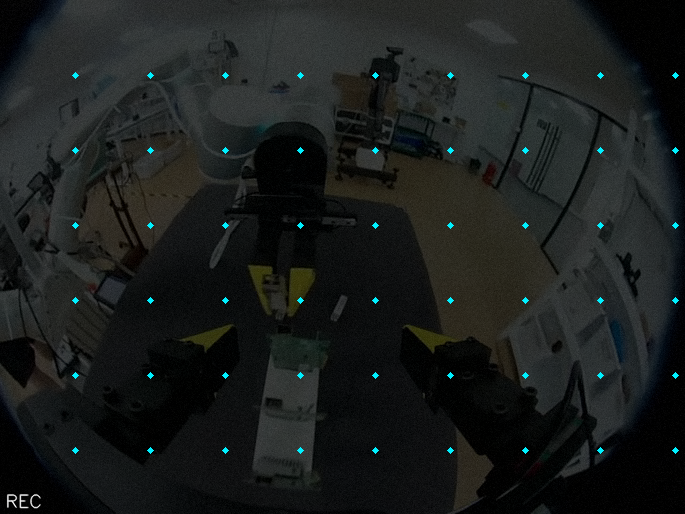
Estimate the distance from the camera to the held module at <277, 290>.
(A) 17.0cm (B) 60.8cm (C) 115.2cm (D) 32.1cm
(A)

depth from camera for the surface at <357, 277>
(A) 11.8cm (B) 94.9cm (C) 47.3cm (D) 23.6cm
(C)

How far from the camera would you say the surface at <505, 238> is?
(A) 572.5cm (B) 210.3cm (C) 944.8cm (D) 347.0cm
(B)

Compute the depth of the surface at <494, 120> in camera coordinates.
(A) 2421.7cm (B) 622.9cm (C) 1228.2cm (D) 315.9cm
(D)

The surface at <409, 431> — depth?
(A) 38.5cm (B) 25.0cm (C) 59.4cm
(B)

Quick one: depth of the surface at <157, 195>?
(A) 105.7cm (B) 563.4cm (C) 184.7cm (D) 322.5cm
(C)

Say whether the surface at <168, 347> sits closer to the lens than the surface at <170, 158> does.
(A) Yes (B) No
(A)

